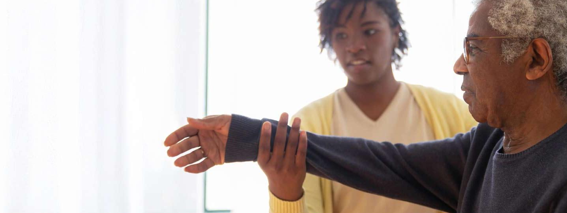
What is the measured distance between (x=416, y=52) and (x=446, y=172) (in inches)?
47.3

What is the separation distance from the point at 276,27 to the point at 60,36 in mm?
873

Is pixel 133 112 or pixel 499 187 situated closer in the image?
pixel 499 187

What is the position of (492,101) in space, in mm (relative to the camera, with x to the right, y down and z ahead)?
(396, -10, 985)

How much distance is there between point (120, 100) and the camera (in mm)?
2118

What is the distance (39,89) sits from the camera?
2027mm

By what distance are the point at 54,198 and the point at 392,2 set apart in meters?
1.48

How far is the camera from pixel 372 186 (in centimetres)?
130

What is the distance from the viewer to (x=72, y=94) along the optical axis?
2.07m

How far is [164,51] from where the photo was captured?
7.15 feet

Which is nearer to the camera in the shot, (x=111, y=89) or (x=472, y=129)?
(x=472, y=129)

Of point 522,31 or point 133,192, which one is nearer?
point 522,31

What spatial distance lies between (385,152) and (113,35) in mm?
1293

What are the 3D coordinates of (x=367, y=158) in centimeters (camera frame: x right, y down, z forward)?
(21, 13, 131)

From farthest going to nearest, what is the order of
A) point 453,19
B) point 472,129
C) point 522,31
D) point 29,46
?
point 453,19, point 29,46, point 472,129, point 522,31

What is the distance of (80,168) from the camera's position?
209 centimetres

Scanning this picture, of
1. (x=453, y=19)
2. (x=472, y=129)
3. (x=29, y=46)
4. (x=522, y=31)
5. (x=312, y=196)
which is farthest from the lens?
(x=453, y=19)

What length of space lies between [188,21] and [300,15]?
49cm

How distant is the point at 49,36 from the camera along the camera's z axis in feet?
6.63

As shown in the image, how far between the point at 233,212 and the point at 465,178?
1246mm

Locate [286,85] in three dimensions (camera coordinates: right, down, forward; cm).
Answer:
(1, -9, 228)

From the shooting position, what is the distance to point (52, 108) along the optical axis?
2035 mm

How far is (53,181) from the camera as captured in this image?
2055mm
